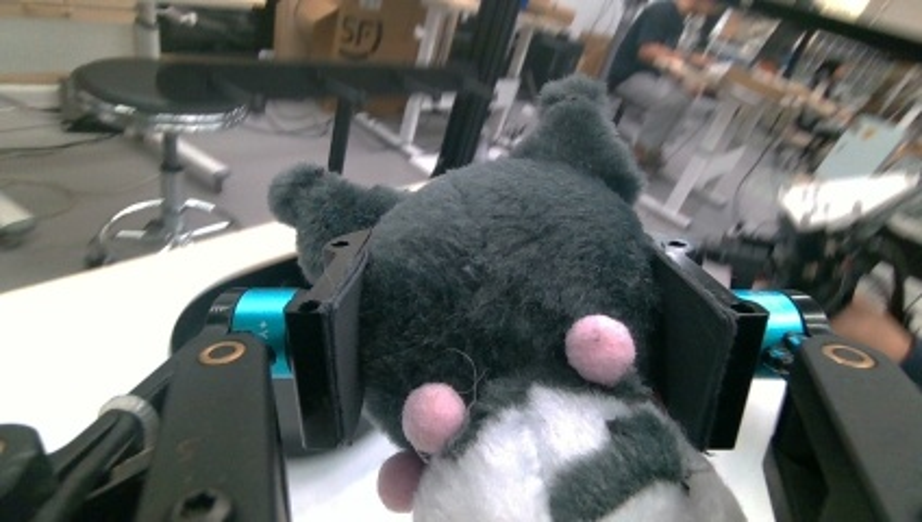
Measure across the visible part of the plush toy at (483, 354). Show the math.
True span: about 5.9 cm
Opposite edges: (365, 394), (658, 296)
Span in the image = sqrt((658 - 365)^2 + (394 - 296)^2) = 309 px
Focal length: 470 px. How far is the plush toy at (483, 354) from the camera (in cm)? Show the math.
Depth = focal length * true span / span in the image = 470 * 5.9 / 309 = 9.0 cm
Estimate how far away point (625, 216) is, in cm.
9.7
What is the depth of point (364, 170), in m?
2.084
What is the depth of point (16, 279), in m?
1.092
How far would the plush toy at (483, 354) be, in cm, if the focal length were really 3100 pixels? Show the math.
Depth = focal length * true span / span in the image = 3100 * 5.9 / 309 = 59.2 cm
